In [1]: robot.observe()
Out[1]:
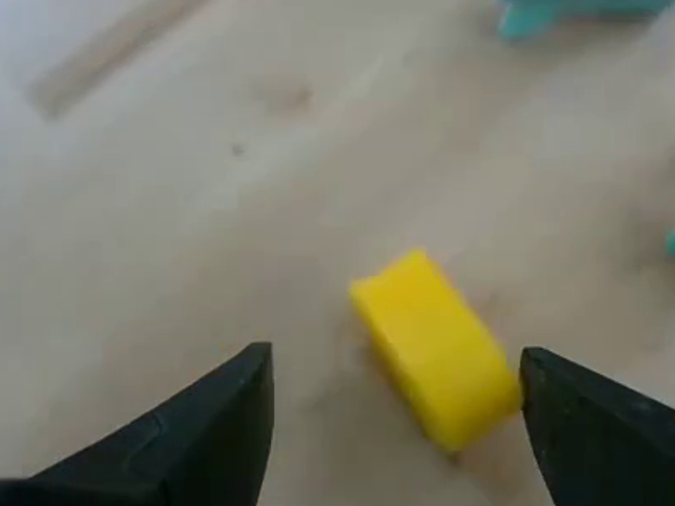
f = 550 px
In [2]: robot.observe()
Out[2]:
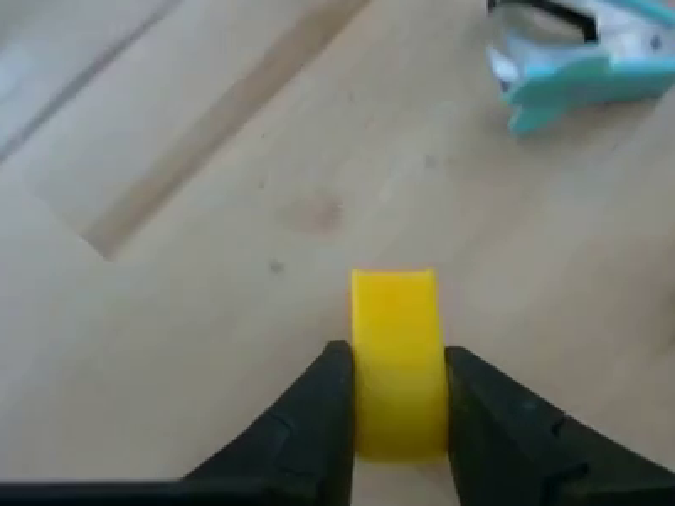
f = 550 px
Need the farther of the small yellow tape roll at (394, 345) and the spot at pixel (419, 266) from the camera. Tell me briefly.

The spot at pixel (419, 266) lies farther out.

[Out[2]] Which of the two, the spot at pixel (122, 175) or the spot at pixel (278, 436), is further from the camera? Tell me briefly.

I'd go with the spot at pixel (122, 175).

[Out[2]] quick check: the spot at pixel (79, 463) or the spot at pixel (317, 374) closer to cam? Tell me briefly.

I'd say the spot at pixel (317, 374).

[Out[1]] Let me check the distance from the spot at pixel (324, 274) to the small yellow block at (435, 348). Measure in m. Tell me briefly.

Around 0.041 m.

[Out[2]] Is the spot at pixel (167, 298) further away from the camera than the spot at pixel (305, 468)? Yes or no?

yes

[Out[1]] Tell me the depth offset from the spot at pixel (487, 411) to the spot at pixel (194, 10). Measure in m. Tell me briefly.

Approximately 0.047 m.

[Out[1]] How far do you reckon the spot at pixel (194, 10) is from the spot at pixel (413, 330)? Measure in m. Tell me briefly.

Around 0.117 m.

